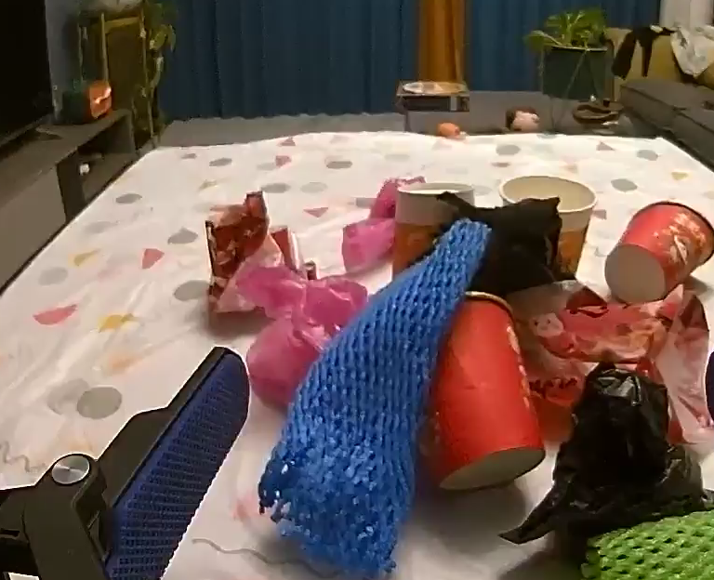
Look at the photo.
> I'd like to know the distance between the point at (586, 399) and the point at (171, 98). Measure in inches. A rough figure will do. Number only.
142
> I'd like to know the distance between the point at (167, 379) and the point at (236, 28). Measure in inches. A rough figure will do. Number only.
129
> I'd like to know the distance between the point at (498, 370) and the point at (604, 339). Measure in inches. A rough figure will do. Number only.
3
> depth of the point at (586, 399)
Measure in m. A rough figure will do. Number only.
0.22
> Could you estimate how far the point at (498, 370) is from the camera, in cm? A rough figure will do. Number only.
25
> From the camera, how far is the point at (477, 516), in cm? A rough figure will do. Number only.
25
